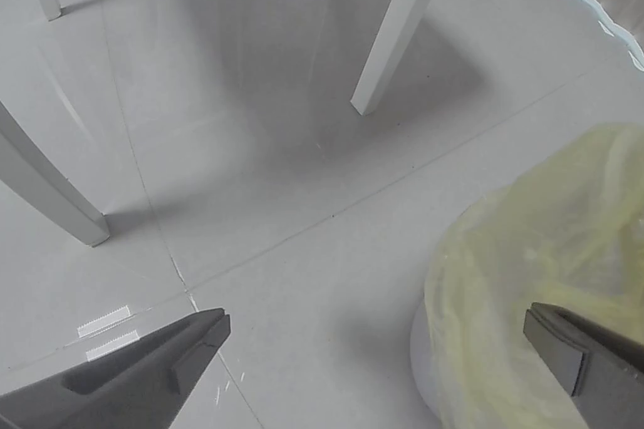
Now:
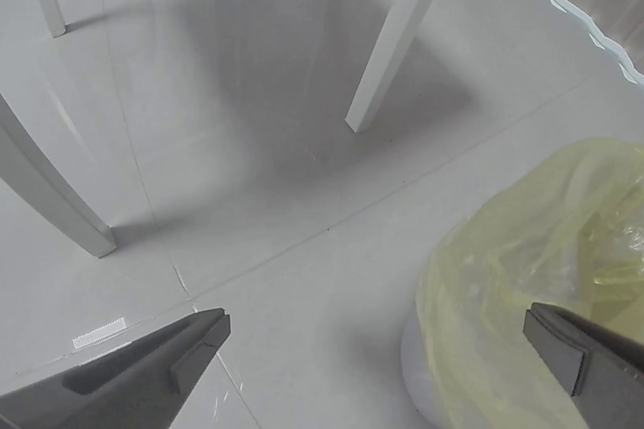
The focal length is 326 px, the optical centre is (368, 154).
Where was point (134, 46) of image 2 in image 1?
[132, 28]
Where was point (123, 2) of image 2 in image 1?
out of view
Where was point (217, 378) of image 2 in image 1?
[216, 372]
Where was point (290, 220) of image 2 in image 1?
[293, 206]
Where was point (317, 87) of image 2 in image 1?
[322, 69]
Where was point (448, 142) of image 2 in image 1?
[457, 127]
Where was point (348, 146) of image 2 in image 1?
[353, 130]
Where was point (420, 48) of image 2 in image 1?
[427, 29]
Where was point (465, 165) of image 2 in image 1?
[475, 151]
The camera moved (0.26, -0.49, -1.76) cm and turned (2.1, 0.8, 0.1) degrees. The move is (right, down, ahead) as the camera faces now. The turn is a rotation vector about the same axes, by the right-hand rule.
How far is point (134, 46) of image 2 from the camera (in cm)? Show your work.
Match in image 1: (132, 28)
Lens distortion: too large to triangulate
Depth ≈ 40.2 cm
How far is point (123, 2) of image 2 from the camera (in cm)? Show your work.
Match in image 1: out of view, so can't triangulate
Depth ≈ 44.2 cm
